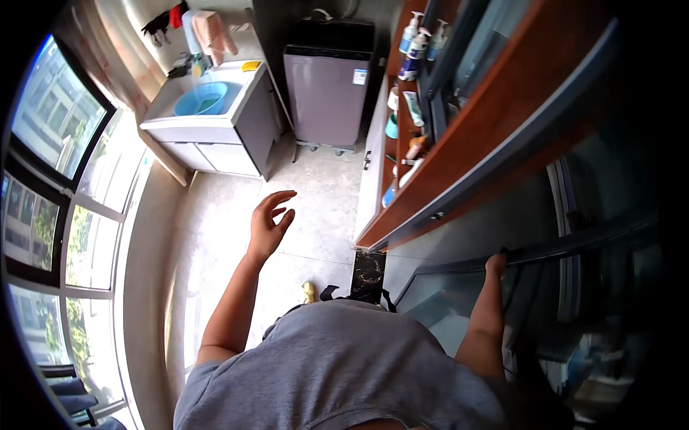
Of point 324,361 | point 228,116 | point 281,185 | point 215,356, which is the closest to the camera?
point 324,361

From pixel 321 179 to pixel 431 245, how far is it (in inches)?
37.95

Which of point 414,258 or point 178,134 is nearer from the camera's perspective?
point 178,134

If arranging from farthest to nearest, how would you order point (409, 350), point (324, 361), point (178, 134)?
1. point (178, 134)
2. point (409, 350)
3. point (324, 361)

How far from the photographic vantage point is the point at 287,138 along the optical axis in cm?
178.4

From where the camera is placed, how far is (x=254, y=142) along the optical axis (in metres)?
1.23

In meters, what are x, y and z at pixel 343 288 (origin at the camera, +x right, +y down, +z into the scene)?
(0.021, 0.498, 1.397)

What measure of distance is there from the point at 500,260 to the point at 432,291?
1049mm

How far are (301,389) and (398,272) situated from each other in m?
1.37

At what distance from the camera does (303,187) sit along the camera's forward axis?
1.67 metres

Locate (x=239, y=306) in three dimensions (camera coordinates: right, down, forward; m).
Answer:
(-0.182, 0.168, 0.342)

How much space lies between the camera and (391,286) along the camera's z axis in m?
1.41

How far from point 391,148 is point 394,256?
34.40 inches

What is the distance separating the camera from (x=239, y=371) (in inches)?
7.07

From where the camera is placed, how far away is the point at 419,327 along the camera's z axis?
11.87 inches

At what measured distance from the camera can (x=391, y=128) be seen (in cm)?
84.9

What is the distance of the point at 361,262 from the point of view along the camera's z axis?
59.46 inches

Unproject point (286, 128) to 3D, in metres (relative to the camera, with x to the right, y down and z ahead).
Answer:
(-0.465, -0.733, 1.760)

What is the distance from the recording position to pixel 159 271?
1182mm

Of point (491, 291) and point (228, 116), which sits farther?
point (228, 116)

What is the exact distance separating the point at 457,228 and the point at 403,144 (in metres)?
1.12

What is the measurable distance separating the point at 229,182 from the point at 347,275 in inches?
45.57
